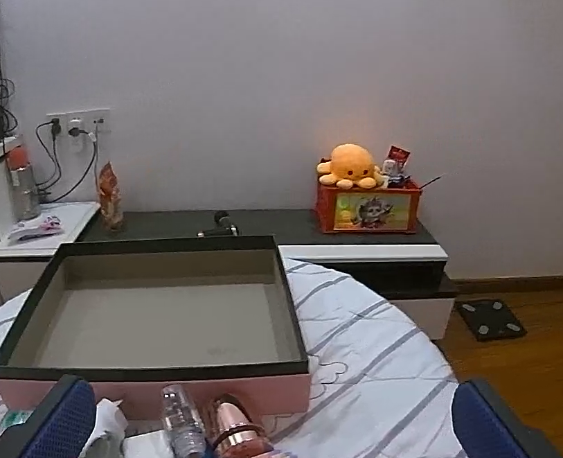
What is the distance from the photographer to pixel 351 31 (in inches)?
52.30

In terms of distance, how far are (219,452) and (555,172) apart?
1867 millimetres

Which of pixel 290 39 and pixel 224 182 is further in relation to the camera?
pixel 224 182

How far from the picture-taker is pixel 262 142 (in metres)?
1.463

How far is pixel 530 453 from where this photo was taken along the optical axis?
66 millimetres

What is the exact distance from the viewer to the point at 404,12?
51.54 inches

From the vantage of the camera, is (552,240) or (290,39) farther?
(552,240)

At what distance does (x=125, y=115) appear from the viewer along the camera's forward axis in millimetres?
1374

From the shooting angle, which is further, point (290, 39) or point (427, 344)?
point (290, 39)

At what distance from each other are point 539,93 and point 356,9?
0.826 meters

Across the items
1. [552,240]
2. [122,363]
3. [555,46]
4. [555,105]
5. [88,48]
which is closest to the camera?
[122,363]

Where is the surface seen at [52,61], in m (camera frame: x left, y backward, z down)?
(0.790, -1.258, -0.601)

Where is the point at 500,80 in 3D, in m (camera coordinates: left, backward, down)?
(-0.841, -1.427, -0.583)

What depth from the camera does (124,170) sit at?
57.03 inches

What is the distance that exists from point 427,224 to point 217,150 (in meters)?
0.864

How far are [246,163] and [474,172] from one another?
89.4cm

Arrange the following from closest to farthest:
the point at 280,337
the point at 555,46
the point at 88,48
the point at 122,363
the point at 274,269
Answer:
the point at 122,363, the point at 280,337, the point at 274,269, the point at 88,48, the point at 555,46

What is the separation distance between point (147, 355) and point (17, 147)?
4.162 feet

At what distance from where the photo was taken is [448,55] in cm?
137.8

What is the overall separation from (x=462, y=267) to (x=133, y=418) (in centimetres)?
169.1

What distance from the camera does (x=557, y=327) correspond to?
5.148 feet

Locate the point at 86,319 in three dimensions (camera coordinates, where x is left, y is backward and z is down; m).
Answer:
(0.223, -0.446, 0.101)

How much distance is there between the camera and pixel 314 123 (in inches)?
57.15
